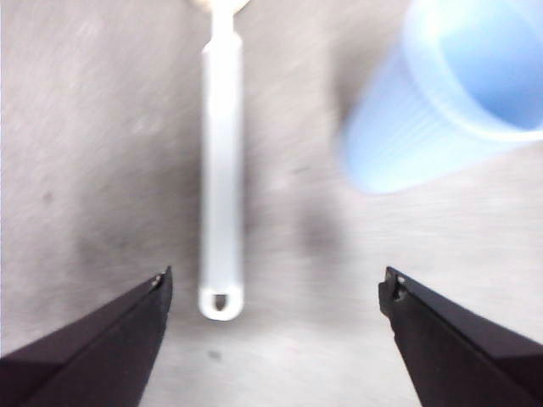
Operator: The surface at column 312, row 386 — depth? [inches] Round it. Reply in plain English.
Robot: The surface at column 312, row 386 is at a depth of 8 inches.
Operator: Tell which is farther away: the handle at column 221, row 170 or the standing cup at column 442, row 102. Reply in plain English.
Robot: Ranking the handle at column 221, row 170 and the standing cup at column 442, row 102 by depth, the farther comes out as the handle.
Operator: Tell me the distance between the camera and the surface at column 237, row 237. [inches] Round it. Reply in plain English.
Robot: Measured from the camera, the surface at column 237, row 237 is 9 inches away.
